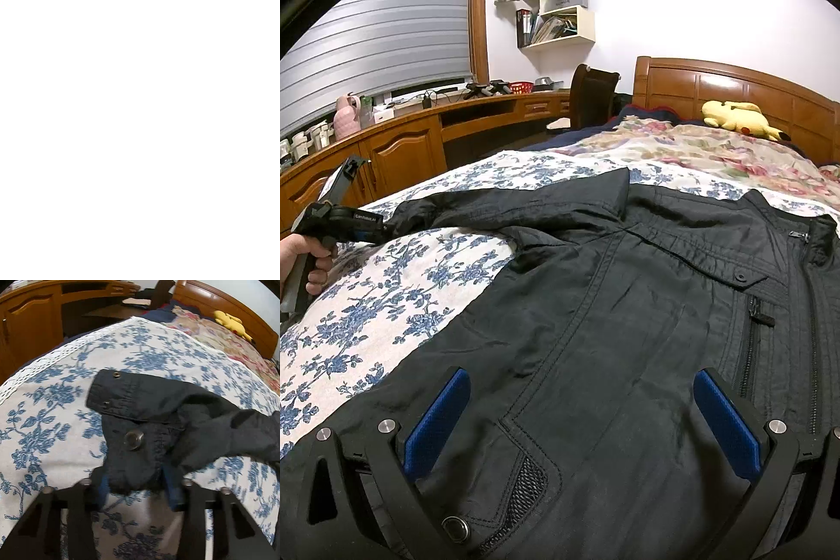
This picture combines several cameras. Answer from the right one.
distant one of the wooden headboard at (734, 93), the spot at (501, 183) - The wooden headboard at (734, 93).
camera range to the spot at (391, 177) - 88 cm.
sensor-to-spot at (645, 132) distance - 114 cm.
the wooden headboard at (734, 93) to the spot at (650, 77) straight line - 55 cm.
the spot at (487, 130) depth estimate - 130 cm.
